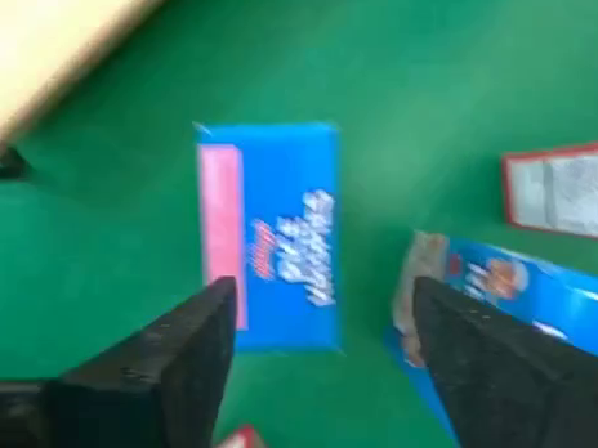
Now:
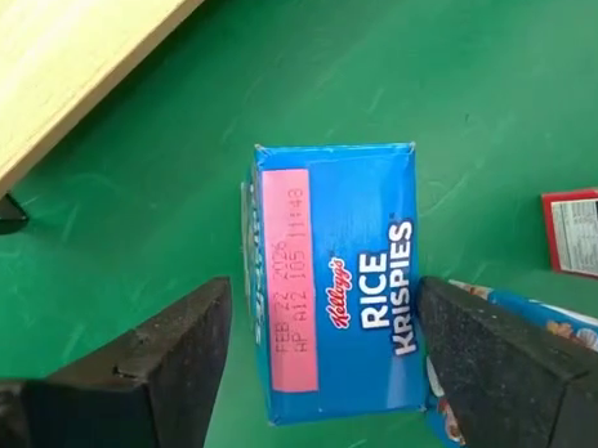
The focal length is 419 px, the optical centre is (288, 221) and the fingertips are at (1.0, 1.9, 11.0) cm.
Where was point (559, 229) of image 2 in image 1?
[514, 186]
